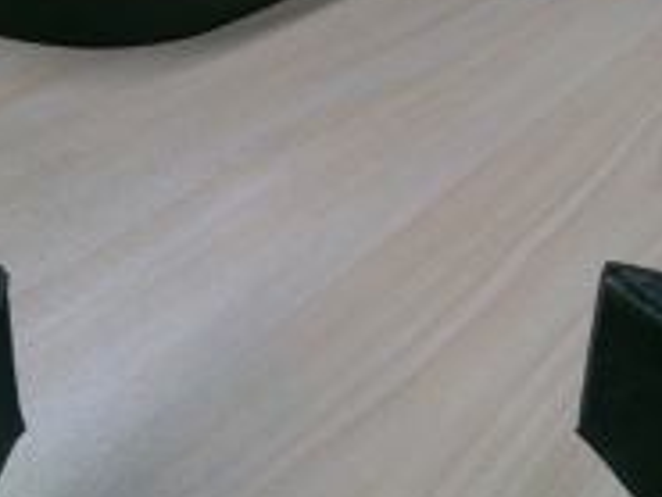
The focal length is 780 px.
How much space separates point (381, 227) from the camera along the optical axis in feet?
0.632

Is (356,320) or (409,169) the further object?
(409,169)

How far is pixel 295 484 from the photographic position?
0.150 m

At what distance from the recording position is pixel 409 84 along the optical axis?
0.226m

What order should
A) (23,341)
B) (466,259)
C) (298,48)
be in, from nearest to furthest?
(23,341)
(466,259)
(298,48)

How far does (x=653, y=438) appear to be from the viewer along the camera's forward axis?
0.090 metres

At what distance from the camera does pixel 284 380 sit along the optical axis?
0.161 metres

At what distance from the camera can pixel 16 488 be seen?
5.17 inches

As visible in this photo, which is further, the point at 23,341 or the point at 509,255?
the point at 509,255

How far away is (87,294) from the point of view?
15.7 cm

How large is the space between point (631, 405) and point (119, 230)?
11.2 centimetres

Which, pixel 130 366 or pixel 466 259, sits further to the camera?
pixel 466 259

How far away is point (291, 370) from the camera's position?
6.43 inches

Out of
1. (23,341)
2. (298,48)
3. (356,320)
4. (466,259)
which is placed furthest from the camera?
(298,48)

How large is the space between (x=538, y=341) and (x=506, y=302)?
1.2 cm

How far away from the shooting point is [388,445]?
0.528ft

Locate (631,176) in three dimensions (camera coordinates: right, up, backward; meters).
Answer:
(0.084, 0.020, -0.233)

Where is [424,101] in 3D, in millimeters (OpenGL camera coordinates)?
(25, 41, -223)

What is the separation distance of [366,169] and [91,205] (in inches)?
2.80

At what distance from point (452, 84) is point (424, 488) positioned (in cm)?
12.1

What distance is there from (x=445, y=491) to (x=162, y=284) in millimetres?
72

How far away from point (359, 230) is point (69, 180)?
6.9 centimetres

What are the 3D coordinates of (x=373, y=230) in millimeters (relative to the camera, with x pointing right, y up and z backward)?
(10, 4, -191)
